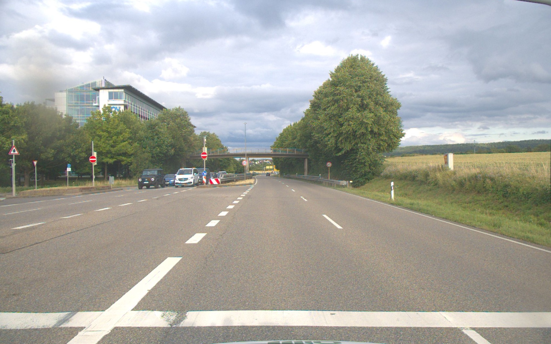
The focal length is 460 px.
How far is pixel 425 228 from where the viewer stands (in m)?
12.6

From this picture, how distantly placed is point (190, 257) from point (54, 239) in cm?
419

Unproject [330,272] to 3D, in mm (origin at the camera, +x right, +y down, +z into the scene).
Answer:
(766, 1500, 7064)

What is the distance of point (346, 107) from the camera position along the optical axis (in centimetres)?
4736

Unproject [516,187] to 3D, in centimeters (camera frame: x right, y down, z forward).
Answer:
(1016, 75, 1990)

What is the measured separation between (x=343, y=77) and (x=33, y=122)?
37433 mm

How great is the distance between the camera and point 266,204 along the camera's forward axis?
2140 centimetres

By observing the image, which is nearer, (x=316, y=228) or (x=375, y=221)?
(x=316, y=228)

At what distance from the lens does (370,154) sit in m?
48.0

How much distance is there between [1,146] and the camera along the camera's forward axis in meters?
47.4

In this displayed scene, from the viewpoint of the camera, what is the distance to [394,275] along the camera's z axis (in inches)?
270

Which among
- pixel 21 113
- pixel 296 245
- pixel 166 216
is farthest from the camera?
pixel 21 113

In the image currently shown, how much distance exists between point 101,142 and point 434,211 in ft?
226

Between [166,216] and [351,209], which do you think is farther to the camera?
[351,209]

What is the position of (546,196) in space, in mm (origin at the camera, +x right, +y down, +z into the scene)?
(10056, 976, 17499)

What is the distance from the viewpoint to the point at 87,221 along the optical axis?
14.3 metres

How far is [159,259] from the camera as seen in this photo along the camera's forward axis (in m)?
8.03

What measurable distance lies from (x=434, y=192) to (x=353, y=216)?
1415 centimetres

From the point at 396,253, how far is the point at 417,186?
24.8m

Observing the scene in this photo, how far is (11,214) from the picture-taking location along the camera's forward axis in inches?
740

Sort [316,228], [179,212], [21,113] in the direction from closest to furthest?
[316,228], [179,212], [21,113]

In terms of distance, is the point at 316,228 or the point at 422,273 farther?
the point at 316,228

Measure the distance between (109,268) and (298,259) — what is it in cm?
307
